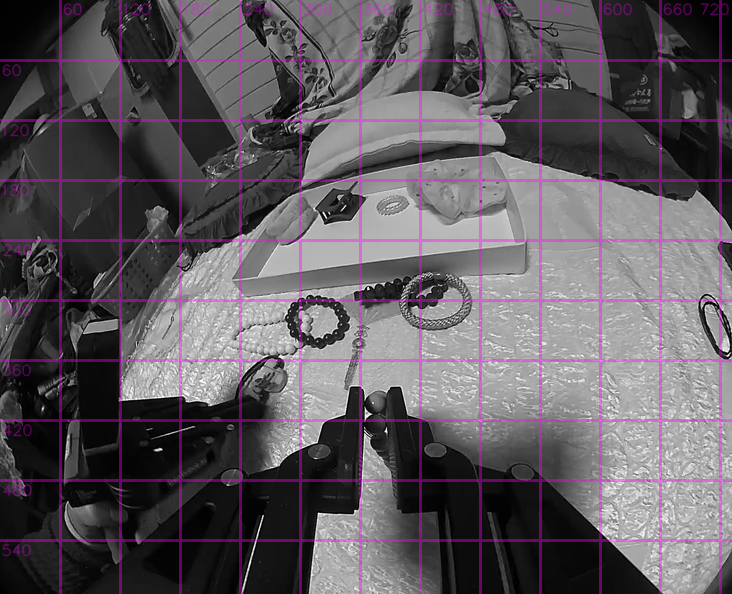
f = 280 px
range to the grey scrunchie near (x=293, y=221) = 38 centimetres
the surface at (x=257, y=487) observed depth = 7 centimetres
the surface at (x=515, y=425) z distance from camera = 15 centimetres
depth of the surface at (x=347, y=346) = 24 centimetres
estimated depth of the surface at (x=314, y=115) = 75 centimetres
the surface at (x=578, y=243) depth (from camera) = 21 centimetres
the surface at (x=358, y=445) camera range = 8 centimetres
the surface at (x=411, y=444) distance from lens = 8 centimetres
